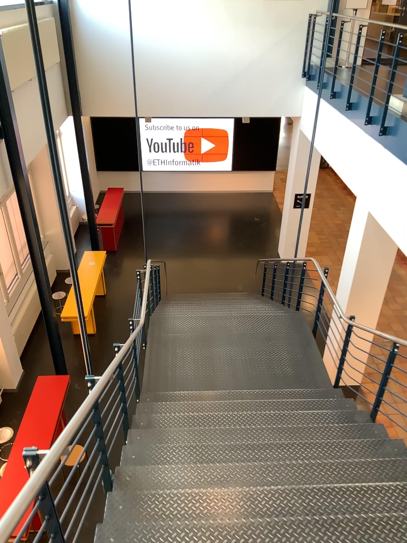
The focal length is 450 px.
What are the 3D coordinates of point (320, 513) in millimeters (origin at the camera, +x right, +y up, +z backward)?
(658, -1386, -2525)

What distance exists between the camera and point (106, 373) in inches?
98.1

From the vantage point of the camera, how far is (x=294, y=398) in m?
4.51

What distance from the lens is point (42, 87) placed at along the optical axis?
189 centimetres

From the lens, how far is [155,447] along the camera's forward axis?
338cm

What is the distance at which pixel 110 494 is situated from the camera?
8.91 feet

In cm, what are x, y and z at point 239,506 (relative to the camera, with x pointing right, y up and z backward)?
(21, -139, -259)

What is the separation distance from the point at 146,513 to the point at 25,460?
53.4 inches

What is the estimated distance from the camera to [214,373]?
497cm

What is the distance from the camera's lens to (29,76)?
6.03 feet

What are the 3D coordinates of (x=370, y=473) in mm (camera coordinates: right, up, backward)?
(1120, -1379, -3000)

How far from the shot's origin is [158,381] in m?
4.98

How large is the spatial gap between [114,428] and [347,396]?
253cm

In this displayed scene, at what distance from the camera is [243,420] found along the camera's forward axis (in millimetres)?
3945

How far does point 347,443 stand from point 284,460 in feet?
2.07
